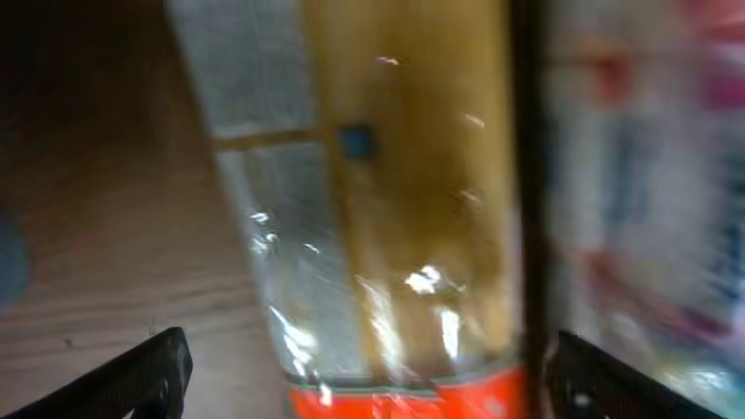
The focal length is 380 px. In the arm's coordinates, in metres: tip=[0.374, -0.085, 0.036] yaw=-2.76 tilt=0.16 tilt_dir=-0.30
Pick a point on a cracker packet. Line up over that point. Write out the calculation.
Cracker packet: at (396, 221)
Spot straight below the gripper: (375, 309)
Error right in the image ≈ 0.004 m
Error up in the image ≈ 0.027 m
Image right, in the arm's axes = (cos(yaw), sin(yaw)) = (cos(-2.76), sin(-2.76)) = (-0.928, -0.372)
Image up, in the arm's axes = (-sin(yaw), cos(yaw)) = (0.372, -0.928)
Move = error right * image right + error up * image up = 0.004 * (-0.928, -0.372) + 0.027 * (0.372, -0.928) = (0.006, -0.027) m
New position = tip + move = (0.374, -0.085) + (0.006, -0.027) = (0.380, -0.112) m
Length of the move = sqrt(0.006^2 + (-0.027)^2) = 0.028 m
Lined up already (within 0.02 m)? 0.028 >= 0.02, so no
